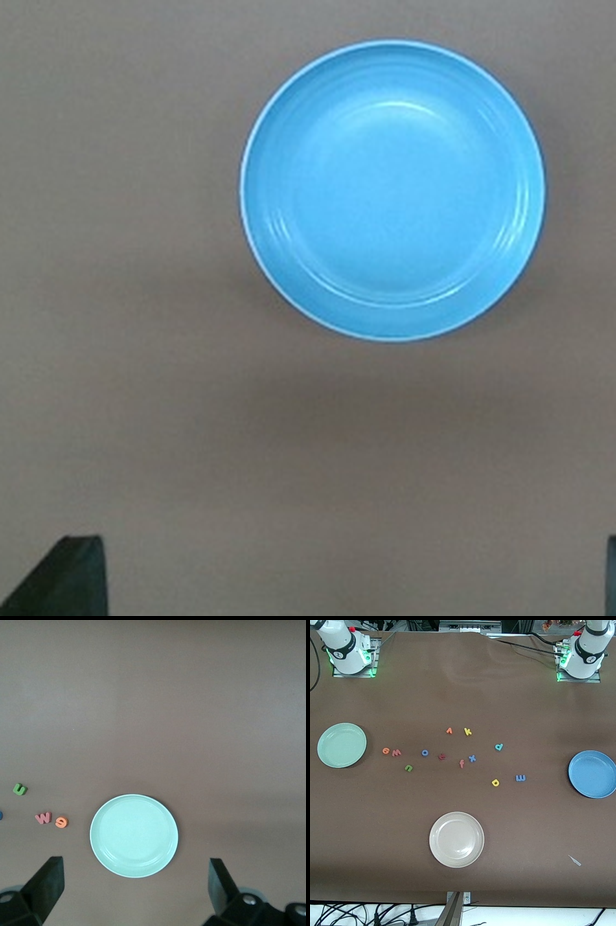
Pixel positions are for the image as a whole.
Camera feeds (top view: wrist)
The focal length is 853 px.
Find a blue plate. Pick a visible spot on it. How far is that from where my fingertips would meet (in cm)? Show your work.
Where the fingertips would meet: at (359, 554), depth ≈ 16.4 cm
Blue plate: at (391, 191), depth ≈ 56.6 cm
Forward = object depth − fingertip depth = 56.6 − 16.4 = 40.2 cm
Right of the fingertips ≈ -0.4 cm
Down from the fingertips ≈ -9.0 cm
Straight-line distance = √(forward² + right² + down²) = √(40.2² + (-0.4)² + (-9.0)²) = 41.2 cm
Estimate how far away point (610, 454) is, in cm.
61.1
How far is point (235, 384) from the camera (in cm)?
59.6
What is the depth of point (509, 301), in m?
0.589
